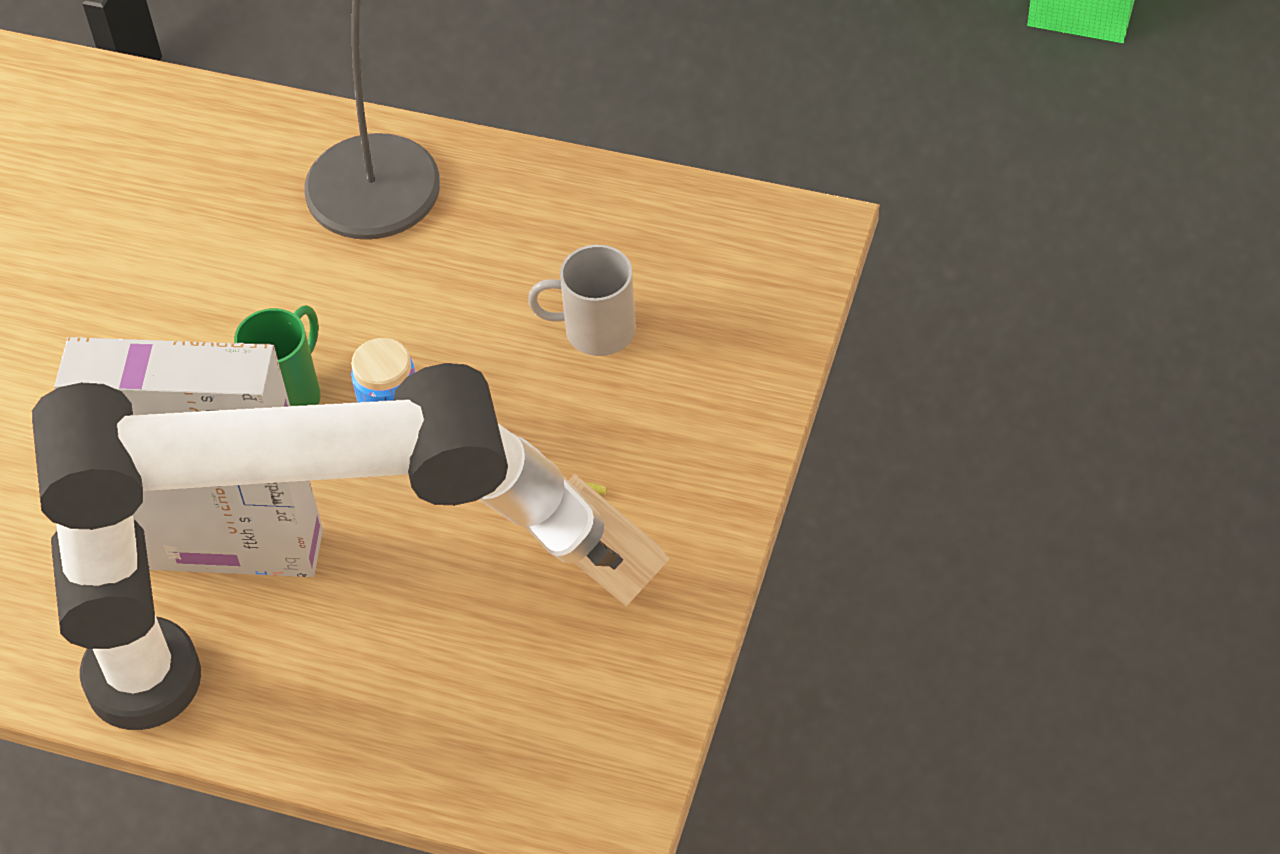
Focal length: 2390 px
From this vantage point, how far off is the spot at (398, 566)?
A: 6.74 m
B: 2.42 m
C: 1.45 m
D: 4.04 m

B: 2.42 m

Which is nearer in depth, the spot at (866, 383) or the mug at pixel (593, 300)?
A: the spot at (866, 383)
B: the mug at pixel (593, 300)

B: the mug at pixel (593, 300)

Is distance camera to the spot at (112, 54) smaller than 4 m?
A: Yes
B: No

A: Yes

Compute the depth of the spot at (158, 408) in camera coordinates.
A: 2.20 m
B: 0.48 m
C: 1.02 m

A: 2.20 m

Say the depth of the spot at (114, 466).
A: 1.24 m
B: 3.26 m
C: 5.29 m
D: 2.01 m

D: 2.01 m

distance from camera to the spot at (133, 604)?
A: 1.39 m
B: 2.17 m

B: 2.17 m

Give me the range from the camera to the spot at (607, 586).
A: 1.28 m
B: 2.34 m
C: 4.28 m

B: 2.34 m

